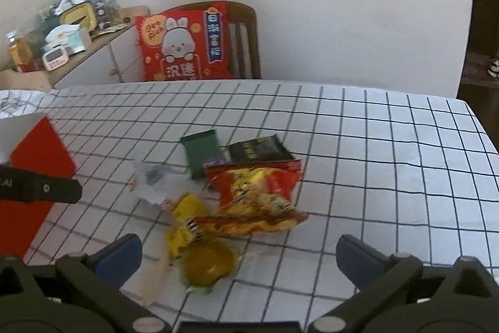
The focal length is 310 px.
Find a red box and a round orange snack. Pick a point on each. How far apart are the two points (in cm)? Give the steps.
Red box: at (10, 226), depth ≈ 30.6 cm
Round orange snack: at (208, 264), depth ≈ 26.5 cm
Offset across the image ≈ 26.6 cm
Depth offset = 30.6 - 26.5 = 4.1 cm
Total distance = √(offset across the image² + depth offset²) = √(26.6² + 4.1²) = 26.9 cm
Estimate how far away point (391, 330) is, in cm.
5.1
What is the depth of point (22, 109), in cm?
65.2
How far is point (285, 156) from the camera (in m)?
0.37
